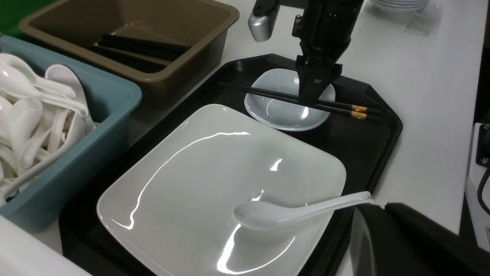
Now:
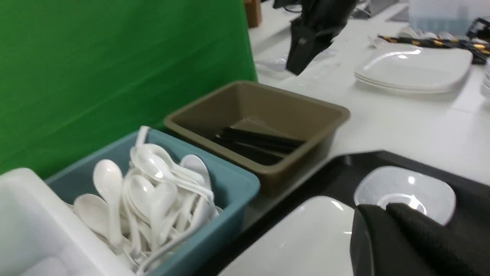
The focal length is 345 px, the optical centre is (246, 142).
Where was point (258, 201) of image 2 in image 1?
[147, 114]
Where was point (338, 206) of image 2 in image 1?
[231, 114]
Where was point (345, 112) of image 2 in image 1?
[234, 12]
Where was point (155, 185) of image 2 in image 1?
[13, 102]
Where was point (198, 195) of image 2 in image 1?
[71, 111]
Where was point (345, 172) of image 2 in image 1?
[237, 78]
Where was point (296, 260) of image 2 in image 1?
[187, 169]
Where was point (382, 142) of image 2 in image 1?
[272, 47]
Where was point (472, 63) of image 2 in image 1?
out of view
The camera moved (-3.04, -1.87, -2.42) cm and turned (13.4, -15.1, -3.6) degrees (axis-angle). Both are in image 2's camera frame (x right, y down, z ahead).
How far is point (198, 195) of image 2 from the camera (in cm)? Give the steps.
Same point in image 1: (71, 111)
Lens distortion: small
With the camera's turn undone = (71, 111) rotated by (-13.4, 15.1, 3.6) degrees = (173, 184)
Shift in x = 173 - 198 = -25 px
Pixels from centre = 173 - 246 = -73 px
Depth = (focal length · move right - pixels from centre · move ahead) / shift = (345 · (-3.04) - (-73) · (-2.42)) / (-25) = (-1048.8 - 176.66) / (-25) = -1225.46 / (-25) = 49.0 cm
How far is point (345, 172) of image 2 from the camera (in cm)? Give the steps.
Same point in image 1: (237, 78)
Lens distortion: small
With the camera's turn undone = (237, 78) rotated by (-13.4, 15.1, 3.6) degrees = (331, 162)
Shift in x = 331 - 345 = -14 px
Pixels from centre = 331 - 246 = 85 px
Depth = (focal length · move right - pixels from centre · move ahead) / shift = (345 · (-3.04) - 85 · (-2.42)) / (-14) = (-1048.8 - (-205.7)) / (-14) = -843.1 / (-14) = 60.2 cm
